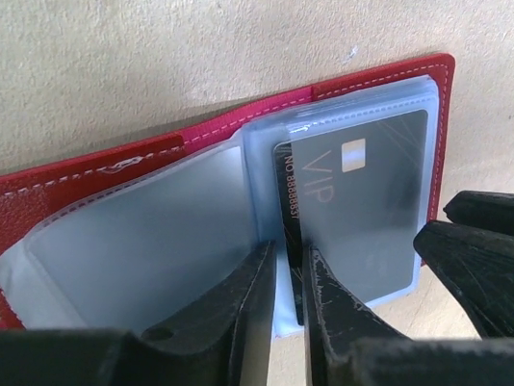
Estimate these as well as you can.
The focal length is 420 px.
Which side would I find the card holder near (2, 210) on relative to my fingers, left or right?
left

